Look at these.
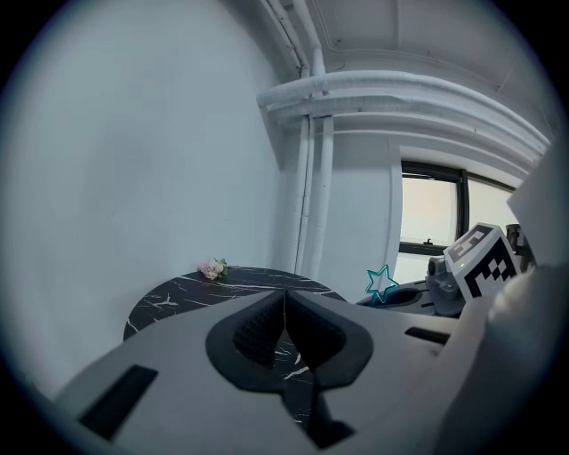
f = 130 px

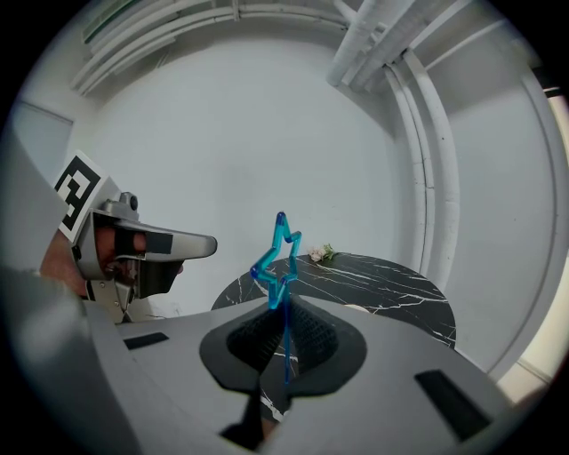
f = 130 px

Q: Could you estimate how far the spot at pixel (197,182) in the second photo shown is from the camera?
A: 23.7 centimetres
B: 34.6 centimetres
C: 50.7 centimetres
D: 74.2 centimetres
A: D: 74.2 centimetres
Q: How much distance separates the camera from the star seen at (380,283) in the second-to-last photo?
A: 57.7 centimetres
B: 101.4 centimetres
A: B: 101.4 centimetres
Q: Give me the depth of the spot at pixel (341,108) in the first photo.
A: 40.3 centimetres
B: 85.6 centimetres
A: B: 85.6 centimetres
